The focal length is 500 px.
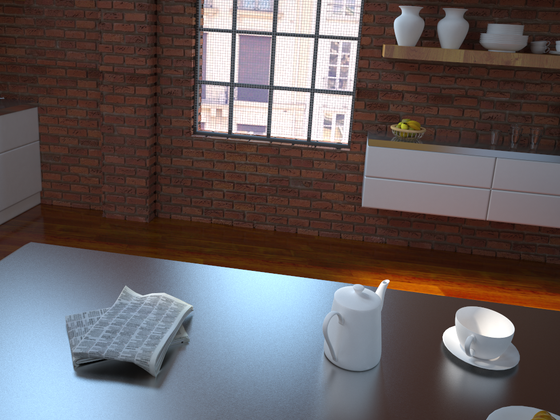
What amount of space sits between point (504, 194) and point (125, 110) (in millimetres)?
2720

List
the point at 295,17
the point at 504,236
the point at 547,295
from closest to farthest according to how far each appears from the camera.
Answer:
the point at 547,295 < the point at 504,236 < the point at 295,17

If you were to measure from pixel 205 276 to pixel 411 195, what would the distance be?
231 cm

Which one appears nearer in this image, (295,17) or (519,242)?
(519,242)

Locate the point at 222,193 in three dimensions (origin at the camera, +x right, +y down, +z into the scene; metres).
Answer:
(-0.45, -0.13, 3.95)

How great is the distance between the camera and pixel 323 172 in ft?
12.4

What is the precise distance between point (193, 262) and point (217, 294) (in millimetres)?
2180

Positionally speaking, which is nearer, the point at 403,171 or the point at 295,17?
the point at 403,171

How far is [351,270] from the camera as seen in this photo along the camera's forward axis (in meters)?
3.44

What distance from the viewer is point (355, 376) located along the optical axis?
3.36ft

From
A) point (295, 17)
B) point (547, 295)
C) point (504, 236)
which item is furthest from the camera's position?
point (295, 17)

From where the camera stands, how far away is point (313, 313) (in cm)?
122

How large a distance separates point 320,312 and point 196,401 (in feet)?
1.29

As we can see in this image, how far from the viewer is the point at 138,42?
351cm

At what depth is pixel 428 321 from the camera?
4.01 ft

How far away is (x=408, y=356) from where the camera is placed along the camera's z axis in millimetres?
1095

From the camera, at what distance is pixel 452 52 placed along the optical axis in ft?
9.93

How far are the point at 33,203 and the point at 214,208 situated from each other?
4.94ft

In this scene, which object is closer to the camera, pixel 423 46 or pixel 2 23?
pixel 423 46

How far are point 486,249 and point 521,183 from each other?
28.1 inches

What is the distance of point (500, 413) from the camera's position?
94 centimetres

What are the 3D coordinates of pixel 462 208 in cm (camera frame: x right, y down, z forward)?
(121, -1, 336)

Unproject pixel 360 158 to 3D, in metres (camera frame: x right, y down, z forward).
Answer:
(0.59, -0.38, 3.69)
